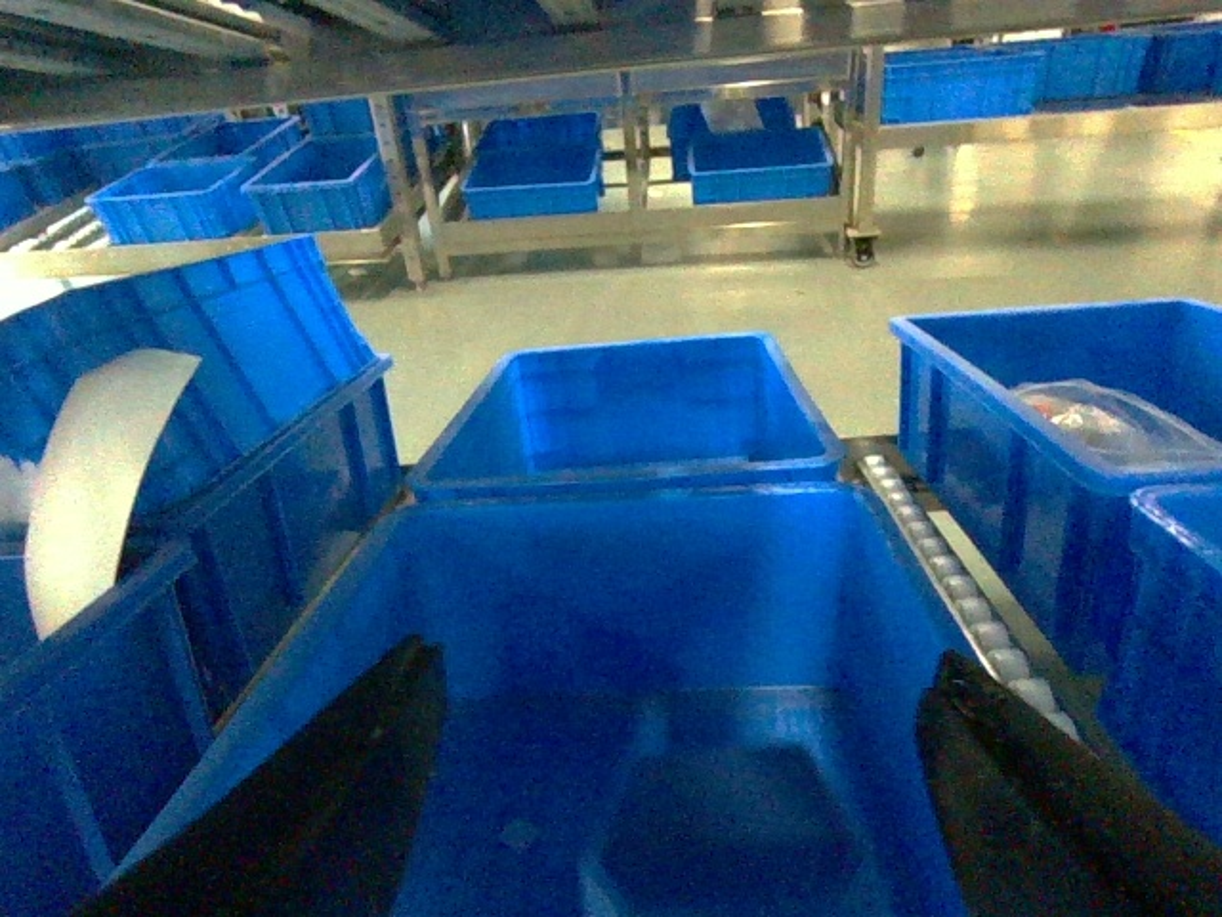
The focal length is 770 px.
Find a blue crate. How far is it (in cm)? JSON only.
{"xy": [690, 411], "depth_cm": 95.0}
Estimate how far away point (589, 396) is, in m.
0.955
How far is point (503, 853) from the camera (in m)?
0.455
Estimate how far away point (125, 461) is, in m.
0.464
